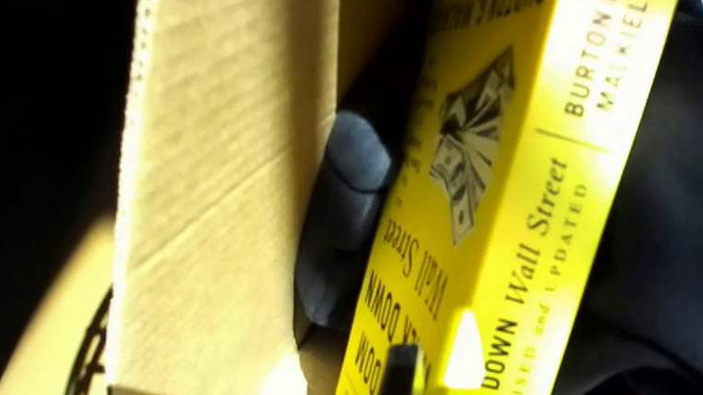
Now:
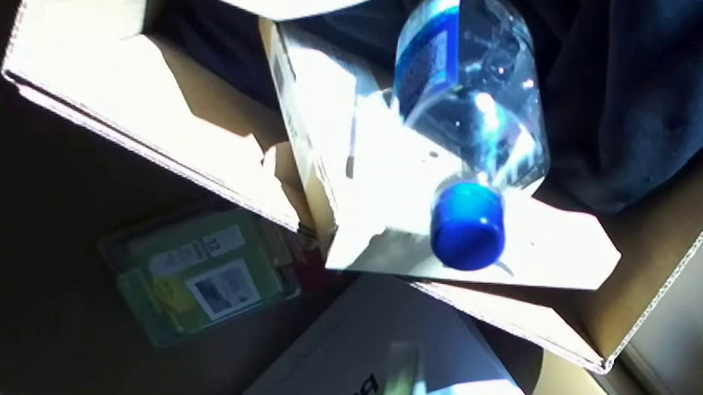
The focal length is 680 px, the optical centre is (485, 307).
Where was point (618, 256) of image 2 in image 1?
out of view
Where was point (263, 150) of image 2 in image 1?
out of view
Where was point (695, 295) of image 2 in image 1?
out of view
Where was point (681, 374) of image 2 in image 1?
out of view
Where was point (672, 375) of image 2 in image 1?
out of view
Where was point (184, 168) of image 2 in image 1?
out of view
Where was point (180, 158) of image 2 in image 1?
out of view
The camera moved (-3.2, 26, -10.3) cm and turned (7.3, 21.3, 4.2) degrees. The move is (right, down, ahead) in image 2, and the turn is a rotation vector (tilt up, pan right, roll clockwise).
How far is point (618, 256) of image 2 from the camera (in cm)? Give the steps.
Match in image 1: out of view, so can't triangulate
Estimated depth ~ 38.8 cm
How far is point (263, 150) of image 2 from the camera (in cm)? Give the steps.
Match in image 1: out of view, so can't triangulate
Estimated depth ~ 38.0 cm
